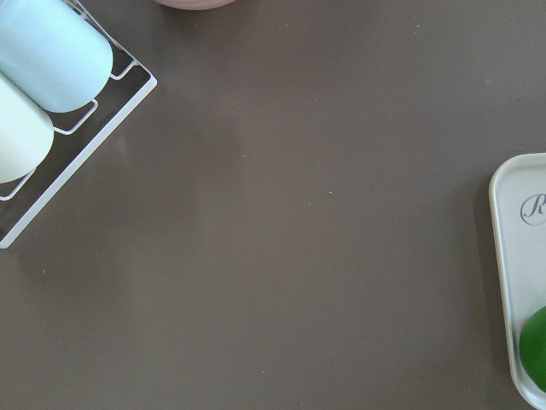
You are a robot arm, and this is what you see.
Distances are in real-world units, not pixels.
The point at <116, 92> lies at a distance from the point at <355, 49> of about 0.240 meters.
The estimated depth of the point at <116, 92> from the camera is 0.395 meters.
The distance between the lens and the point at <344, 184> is 0.373 meters.
